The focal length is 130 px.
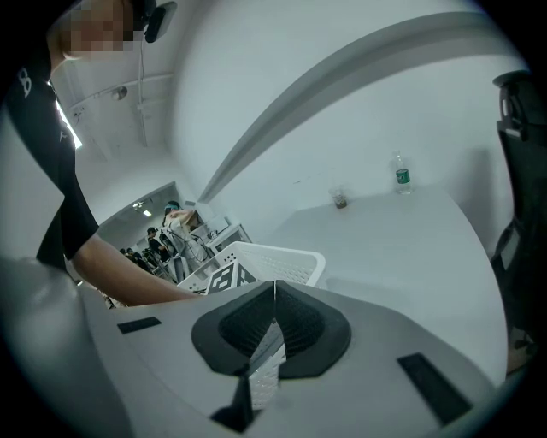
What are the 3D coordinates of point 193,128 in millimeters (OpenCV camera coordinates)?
(-939, -1052, 1198)

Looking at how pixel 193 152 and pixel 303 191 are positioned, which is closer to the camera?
pixel 303 191

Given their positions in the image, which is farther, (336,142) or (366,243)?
(336,142)

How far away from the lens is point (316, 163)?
79.0 centimetres

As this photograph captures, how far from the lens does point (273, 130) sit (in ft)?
2.757

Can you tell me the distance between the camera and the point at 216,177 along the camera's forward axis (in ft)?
5.248

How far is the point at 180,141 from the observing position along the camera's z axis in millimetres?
1575

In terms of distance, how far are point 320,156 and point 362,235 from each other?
0.551m

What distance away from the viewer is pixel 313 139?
2.346 feet

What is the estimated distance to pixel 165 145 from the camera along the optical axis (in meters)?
2.102

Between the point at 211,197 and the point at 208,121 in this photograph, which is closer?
the point at 208,121

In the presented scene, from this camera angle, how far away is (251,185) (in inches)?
51.98

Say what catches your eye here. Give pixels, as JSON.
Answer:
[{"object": "little glass", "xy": [341, 199]}, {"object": "small bottle", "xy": [402, 177]}]

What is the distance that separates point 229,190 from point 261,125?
103.2 centimetres

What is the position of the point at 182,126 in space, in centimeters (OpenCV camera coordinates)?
(-124.9, -126.4, 133.3)

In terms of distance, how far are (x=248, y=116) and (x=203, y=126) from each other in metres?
0.693

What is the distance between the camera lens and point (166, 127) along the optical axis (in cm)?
170.7

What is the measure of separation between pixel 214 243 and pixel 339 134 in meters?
1.831
